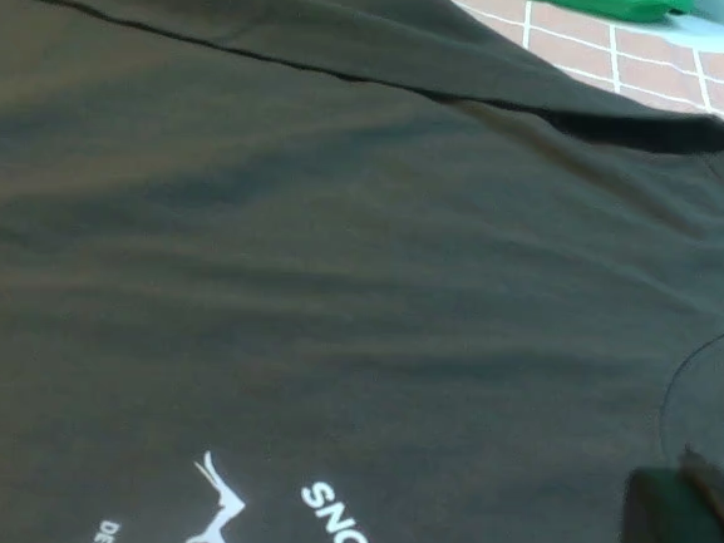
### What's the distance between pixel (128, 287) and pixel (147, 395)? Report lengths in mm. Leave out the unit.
46

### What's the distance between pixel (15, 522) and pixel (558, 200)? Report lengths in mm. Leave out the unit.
254

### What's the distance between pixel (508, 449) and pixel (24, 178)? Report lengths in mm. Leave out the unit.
178

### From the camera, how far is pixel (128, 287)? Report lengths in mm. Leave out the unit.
340

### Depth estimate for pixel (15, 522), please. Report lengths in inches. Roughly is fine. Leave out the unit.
10

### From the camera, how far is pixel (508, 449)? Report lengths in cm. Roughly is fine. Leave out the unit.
32

